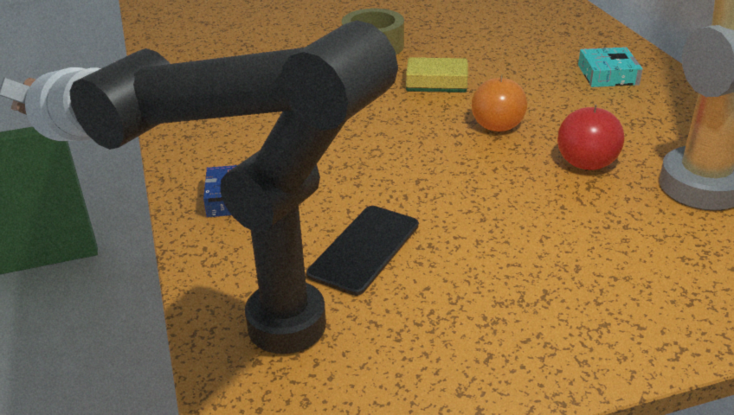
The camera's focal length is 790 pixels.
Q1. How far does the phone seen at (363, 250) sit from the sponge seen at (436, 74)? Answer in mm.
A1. 415 millimetres

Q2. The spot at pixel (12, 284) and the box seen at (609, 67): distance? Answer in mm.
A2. 1684 millimetres

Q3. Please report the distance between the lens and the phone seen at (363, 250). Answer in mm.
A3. 902 millimetres

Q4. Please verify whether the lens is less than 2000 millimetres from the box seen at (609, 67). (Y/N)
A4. Y

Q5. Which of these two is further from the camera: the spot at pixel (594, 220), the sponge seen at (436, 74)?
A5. The sponge seen at (436, 74)

